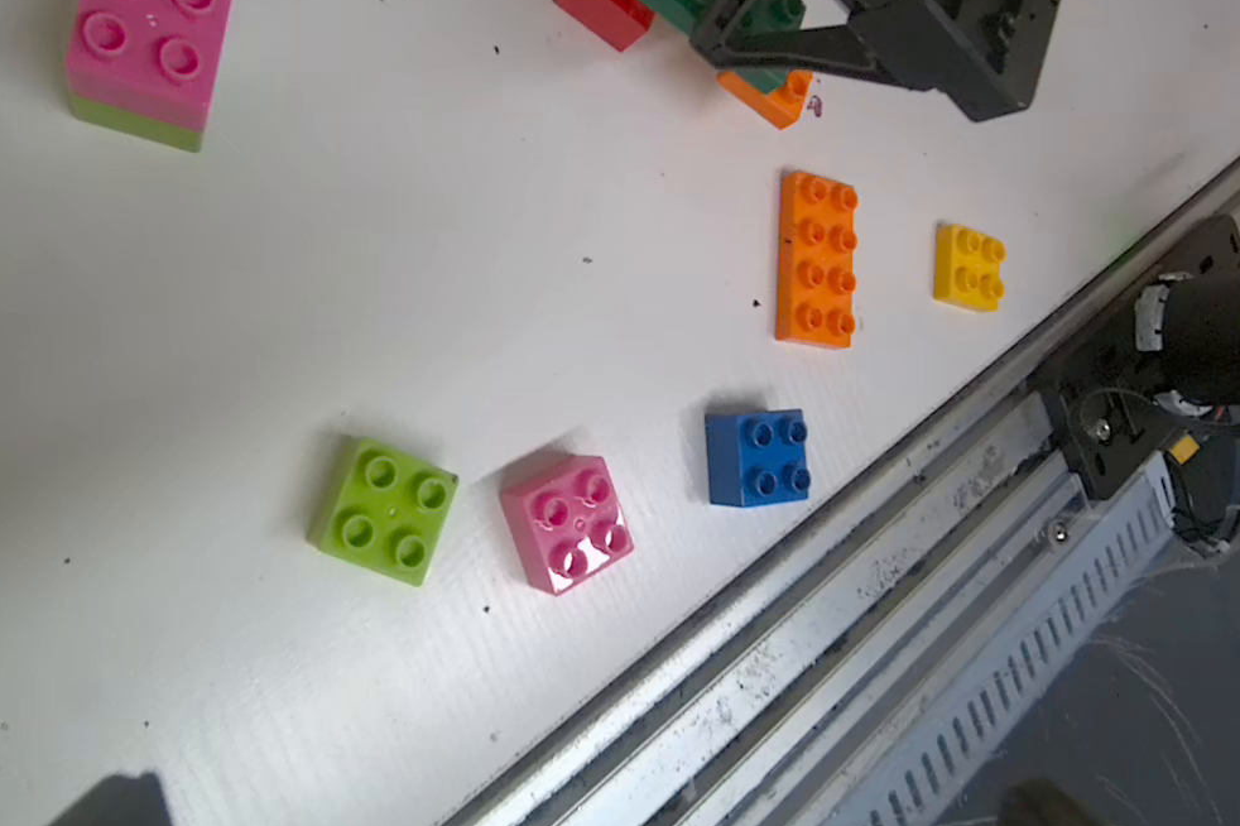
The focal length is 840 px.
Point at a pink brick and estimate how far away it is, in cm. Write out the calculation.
Pixel: (571, 531)
Edges: (547, 472), (587, 576)
Size in pixels = √((587 - 547)² + (576 - 472)²) = 111 px
Physical size ≈ 3.4 cm
Distance = focal length · physical size / size in pixels = 840 · 3.4 / 111 = 25.7 cm
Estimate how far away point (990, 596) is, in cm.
37.2
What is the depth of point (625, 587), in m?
0.292
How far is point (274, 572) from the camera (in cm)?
24.0
